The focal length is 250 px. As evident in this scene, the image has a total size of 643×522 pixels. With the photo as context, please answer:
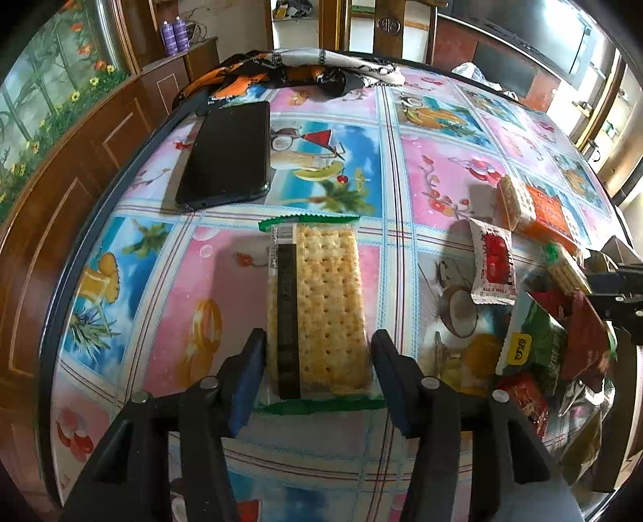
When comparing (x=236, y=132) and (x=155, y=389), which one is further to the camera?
(x=236, y=132)

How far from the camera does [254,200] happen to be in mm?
169

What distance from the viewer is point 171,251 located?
148mm

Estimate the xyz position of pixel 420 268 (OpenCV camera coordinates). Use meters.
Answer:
(0.062, -0.001, 0.144)

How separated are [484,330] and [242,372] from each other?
0.449 ft

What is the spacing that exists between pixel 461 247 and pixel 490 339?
2.58 inches

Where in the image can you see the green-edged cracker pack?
[318,309]

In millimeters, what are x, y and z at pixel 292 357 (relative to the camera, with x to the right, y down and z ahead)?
(-12, 38, 102)

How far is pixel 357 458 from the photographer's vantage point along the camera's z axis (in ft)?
0.314

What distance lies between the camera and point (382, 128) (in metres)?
0.217

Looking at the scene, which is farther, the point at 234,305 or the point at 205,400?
the point at 234,305

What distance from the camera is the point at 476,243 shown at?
0.476ft

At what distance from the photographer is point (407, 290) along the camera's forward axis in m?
0.137

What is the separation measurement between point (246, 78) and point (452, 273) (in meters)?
0.356

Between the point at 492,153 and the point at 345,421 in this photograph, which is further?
the point at 492,153

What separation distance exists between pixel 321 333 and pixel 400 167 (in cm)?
15.5

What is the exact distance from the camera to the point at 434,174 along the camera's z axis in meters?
0.185

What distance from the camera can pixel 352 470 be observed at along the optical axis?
9.2 centimetres
